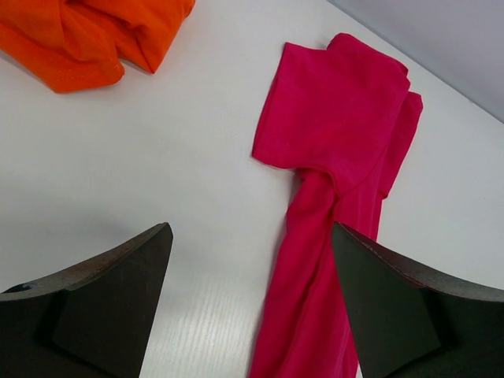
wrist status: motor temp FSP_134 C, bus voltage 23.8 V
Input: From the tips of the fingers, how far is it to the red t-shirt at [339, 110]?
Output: 264 mm
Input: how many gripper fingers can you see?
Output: two
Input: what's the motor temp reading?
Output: The motor temp is FSP_134 C.
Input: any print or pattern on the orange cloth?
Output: No, the visible part of the orange cloth is plain.
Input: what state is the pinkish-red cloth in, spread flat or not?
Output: not flat, loosely folded and bunched
